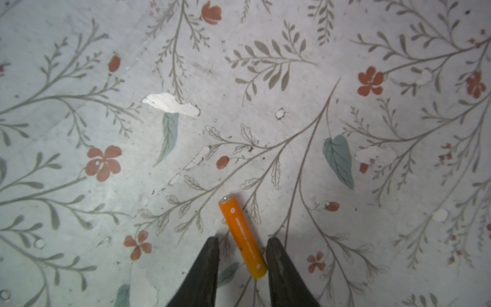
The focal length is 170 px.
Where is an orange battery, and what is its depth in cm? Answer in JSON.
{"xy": [232, 212], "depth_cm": 9.3}
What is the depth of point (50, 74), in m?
0.092
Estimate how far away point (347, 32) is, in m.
0.107
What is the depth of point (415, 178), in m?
0.111
